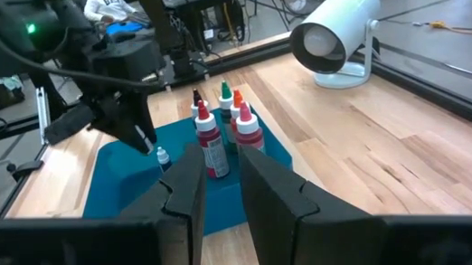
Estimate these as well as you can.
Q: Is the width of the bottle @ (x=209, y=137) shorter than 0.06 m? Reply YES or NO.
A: YES
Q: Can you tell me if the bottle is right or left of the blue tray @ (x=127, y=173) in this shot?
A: right
